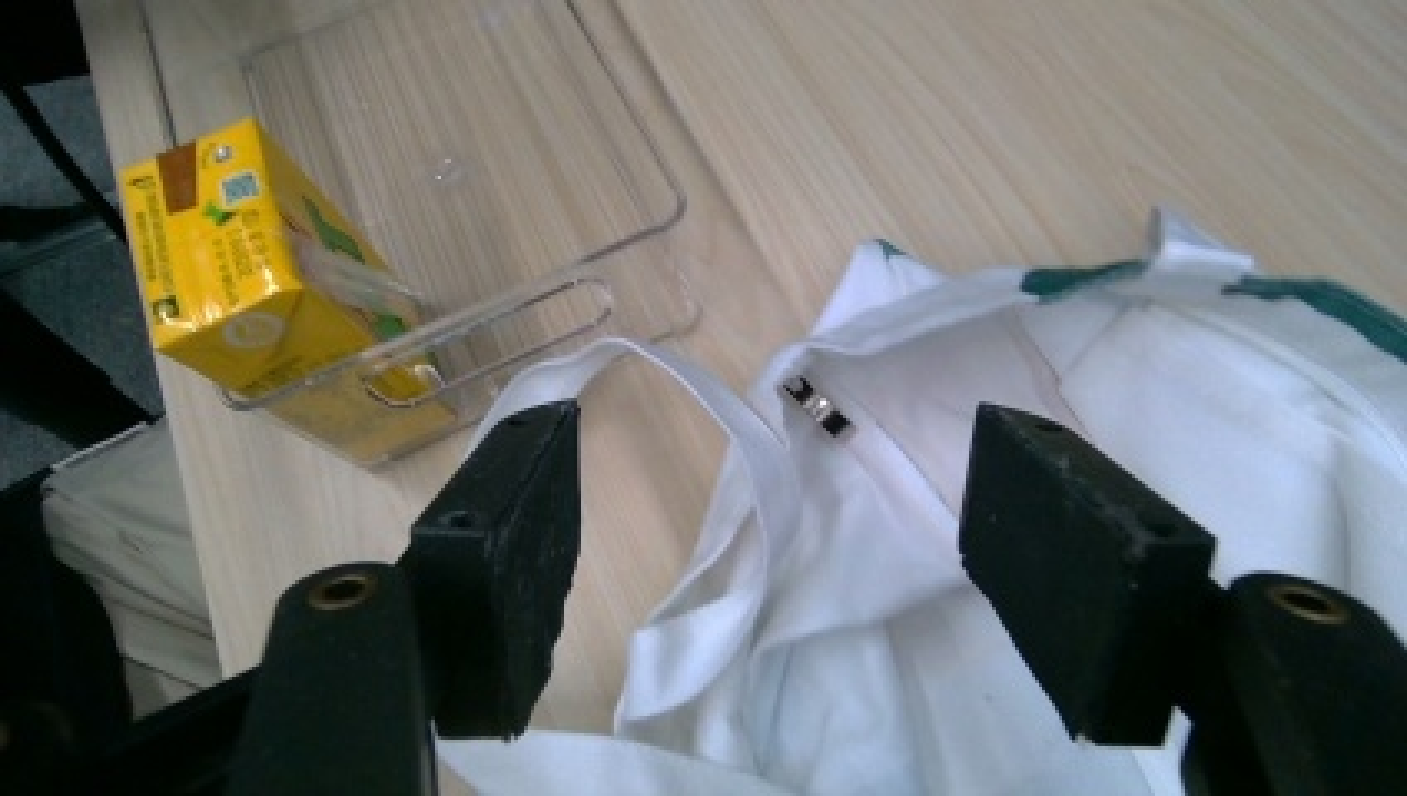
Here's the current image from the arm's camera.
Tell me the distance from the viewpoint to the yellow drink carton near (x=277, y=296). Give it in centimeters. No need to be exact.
19 cm.
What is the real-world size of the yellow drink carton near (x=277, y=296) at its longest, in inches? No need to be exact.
5 in.
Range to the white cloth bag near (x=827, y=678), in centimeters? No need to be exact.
23 cm.
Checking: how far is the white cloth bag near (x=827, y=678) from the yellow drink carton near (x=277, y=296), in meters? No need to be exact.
0.20 m.
